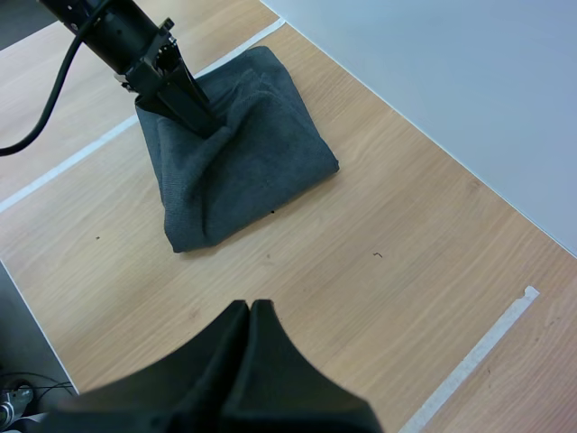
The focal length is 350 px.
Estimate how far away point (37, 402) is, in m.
0.918
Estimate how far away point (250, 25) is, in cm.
48.0
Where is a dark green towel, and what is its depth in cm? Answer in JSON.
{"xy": [221, 182], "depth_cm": 38.0}
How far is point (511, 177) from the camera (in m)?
0.389
